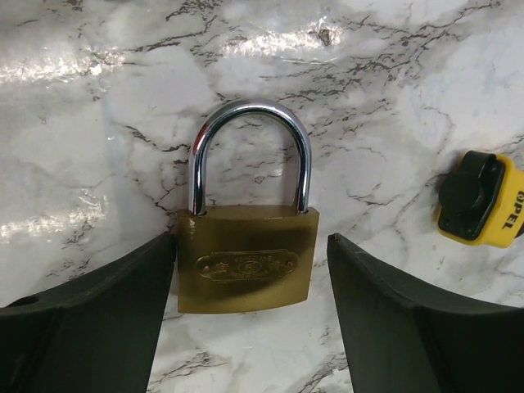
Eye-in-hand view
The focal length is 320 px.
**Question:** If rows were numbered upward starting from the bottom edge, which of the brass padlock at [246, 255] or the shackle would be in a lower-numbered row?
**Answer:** the brass padlock

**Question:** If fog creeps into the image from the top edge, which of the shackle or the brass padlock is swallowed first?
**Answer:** the shackle

